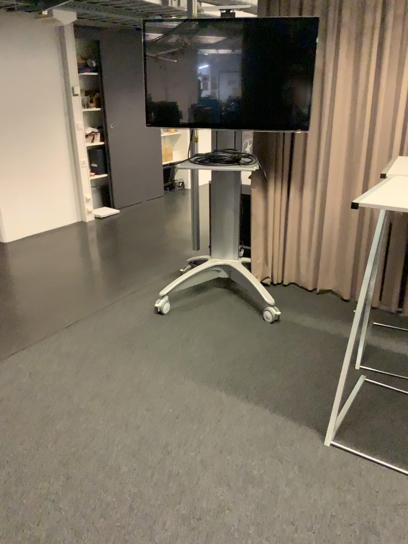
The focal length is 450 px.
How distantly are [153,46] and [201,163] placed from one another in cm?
80

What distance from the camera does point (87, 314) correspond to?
3.19 m

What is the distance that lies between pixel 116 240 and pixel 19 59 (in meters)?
2.06

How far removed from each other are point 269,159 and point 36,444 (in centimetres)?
237

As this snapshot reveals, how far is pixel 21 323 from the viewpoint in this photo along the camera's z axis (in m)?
3.10

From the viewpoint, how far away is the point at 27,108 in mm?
4758

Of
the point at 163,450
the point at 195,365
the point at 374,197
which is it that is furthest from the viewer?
the point at 195,365

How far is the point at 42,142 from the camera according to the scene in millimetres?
4996

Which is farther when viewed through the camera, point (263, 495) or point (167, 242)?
point (167, 242)

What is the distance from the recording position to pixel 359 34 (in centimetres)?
282

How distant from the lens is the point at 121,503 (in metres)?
1.73

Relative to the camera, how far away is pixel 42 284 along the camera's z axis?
12.1 ft

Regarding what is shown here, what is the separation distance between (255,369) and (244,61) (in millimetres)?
1871

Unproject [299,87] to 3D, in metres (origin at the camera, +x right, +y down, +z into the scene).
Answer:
(0.61, -1.12, 2.85)

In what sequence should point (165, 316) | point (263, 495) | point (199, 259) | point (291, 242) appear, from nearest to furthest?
point (263, 495) → point (165, 316) → point (291, 242) → point (199, 259)

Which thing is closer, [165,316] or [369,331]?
[369,331]

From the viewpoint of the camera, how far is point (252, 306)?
10.9ft

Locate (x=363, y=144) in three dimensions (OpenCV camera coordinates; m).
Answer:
(1.05, -0.79, 2.96)

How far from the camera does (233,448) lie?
1986 millimetres

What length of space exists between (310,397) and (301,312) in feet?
3.17

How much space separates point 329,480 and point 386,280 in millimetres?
1368

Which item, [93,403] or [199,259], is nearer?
[93,403]

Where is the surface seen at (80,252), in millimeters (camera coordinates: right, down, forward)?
(-1198, -129, 4434)
